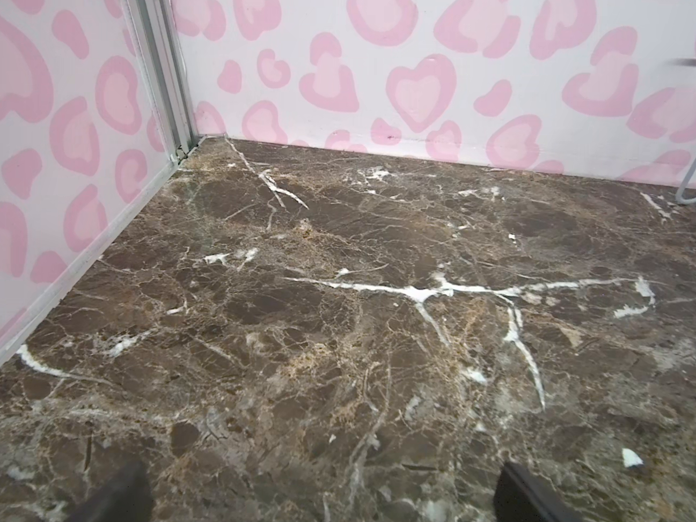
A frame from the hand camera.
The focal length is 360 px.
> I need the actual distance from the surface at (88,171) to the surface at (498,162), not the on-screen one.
~44.5 cm
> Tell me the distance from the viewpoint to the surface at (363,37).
~38.7 cm
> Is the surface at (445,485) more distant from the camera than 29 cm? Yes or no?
no
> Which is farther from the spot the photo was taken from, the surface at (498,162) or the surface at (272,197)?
the surface at (498,162)
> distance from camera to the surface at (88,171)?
~33.9 cm
